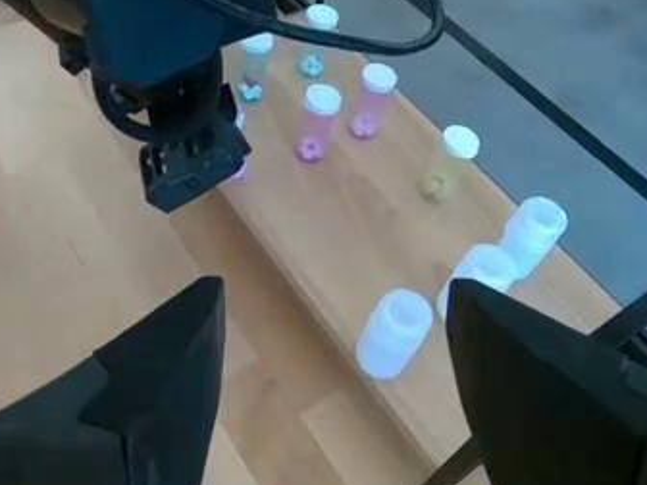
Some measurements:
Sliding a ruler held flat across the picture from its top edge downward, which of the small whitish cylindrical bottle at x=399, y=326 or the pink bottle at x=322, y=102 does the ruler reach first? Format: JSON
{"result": "the pink bottle"}
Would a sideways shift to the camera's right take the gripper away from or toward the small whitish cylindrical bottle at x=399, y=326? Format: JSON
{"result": "toward"}
